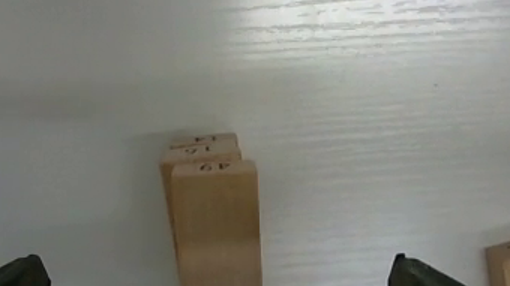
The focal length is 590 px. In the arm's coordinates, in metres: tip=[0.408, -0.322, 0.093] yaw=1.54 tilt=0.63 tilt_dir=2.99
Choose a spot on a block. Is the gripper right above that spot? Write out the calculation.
Block: pixel (213, 193)
Going straight down, the gripper lands at: (210, 240)
Gap right in the picture ≈ 0.001 m
Gap up in the picture ≈ 0.014 m
Picture right, in the arm's axes = (cos(yaw), sin(yaw)) = (cos(1.54), sin(1.54)) = (0.031, 1.000)
Picture up, in the arm's axes = (-sin(yaw), cos(yaw)) = (-1.000, 0.031)
Move = gap right × picture right + gap up × picture up = 0.001 × (0.031, 1.000) + 0.014 × (-1.000, 0.031) = (-0.014, 0.001) m
Goal = tip + move = (0.408, -0.322) + (-0.014, 0.001) = (0.394, -0.321) m
Length of the move = √((-0.014)² + 0.001²) = 0.014 m
Lined up (within 0.02 m)? 0.014 < 0.02, so yes
